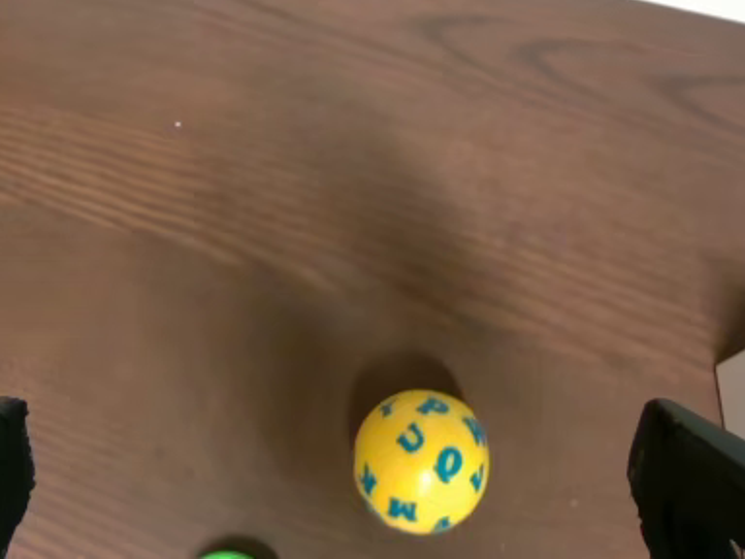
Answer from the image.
the yellow ball separation from fingertips	8 inches.
